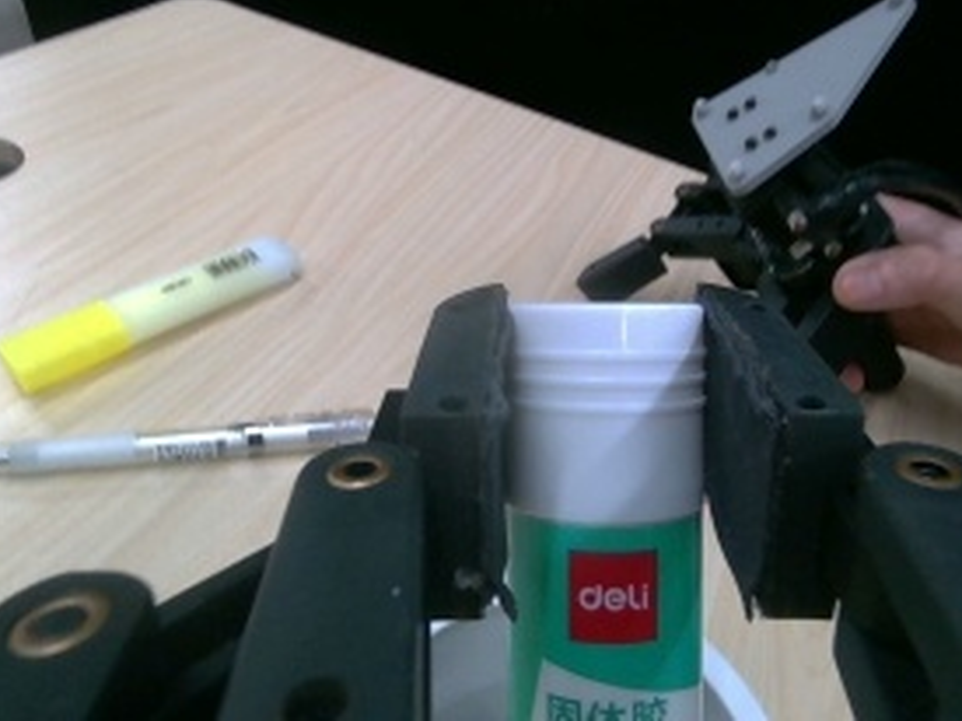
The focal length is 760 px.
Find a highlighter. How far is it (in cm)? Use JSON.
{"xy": [50, 351], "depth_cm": 27.9}
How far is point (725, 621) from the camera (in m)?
0.260
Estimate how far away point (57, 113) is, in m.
0.421
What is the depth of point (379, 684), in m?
0.047
